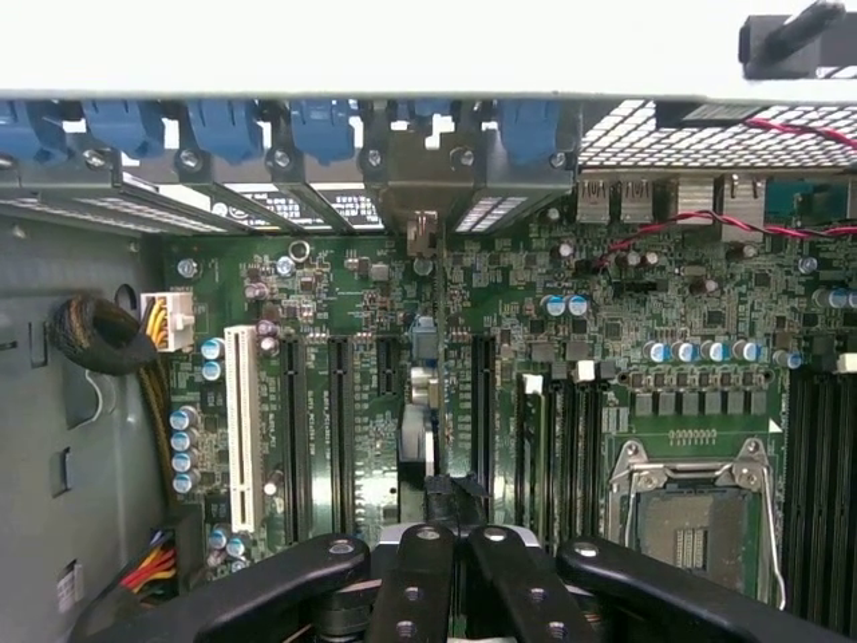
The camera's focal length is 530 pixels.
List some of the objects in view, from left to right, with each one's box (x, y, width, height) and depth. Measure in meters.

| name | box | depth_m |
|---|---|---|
| blue plastic clip | [0, 100, 70, 66] | 0.103 |
| black cable bundle | [50, 295, 108, 80] | 0.166 |
| blue plastic clip | [82, 100, 83, 59] | 0.103 |
| white power connector | [141, 291, 53, 61] | 0.208 |
| green motherboard | [166, 217, 691, 384] | 0.233 |
| blue silver capacitor | [169, 406, 31, 25] | 0.223 |
| blue plastic clip | [187, 99, 77, 66] | 0.104 |
| blue silver capacitor | [201, 360, 21, 22] | 0.222 |
| white expansion slot | [225, 326, 37, 207] | 0.218 |
| black memory slot | [280, 339, 32, 205] | 0.229 |
| blue plastic clip | [289, 99, 66, 67] | 0.104 |
| black memory slot | [328, 338, 28, 195] | 0.230 |
| black memory slot | [376, 336, 24, 61] | 0.228 |
| black memory slot | [471, 336, 24, 180] | 0.229 |
| blue plastic clip | [498, 99, 62, 67] | 0.105 |
| blue silver capacitor | [568, 295, 20, 21] | 0.227 |
| blue silver capacitor | [643, 342, 27, 21] | 0.232 |
| blue silver capacitor | [671, 342, 27, 21] | 0.232 |
| blue silver capacitor | [700, 340, 27, 23] | 0.232 |
| blue silver capacitor | [732, 340, 29, 22] | 0.232 |

